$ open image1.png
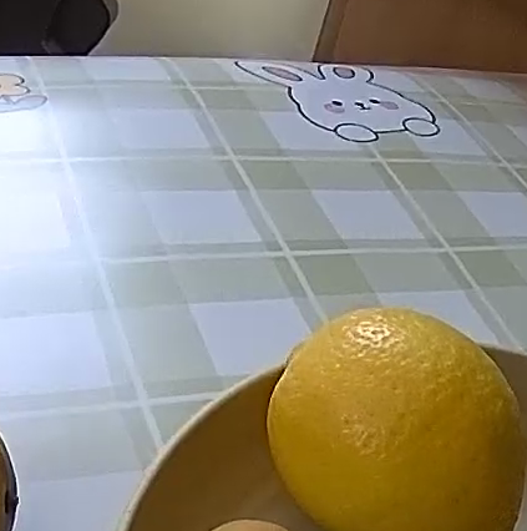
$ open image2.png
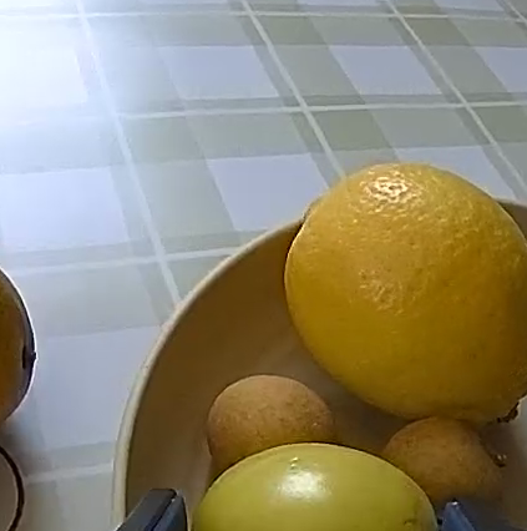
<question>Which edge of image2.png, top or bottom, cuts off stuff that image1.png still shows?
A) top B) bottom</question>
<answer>A)</answer>
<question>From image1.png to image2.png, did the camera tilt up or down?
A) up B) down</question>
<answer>B)</answer>
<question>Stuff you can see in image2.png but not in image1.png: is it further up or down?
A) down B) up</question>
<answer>A)</answer>
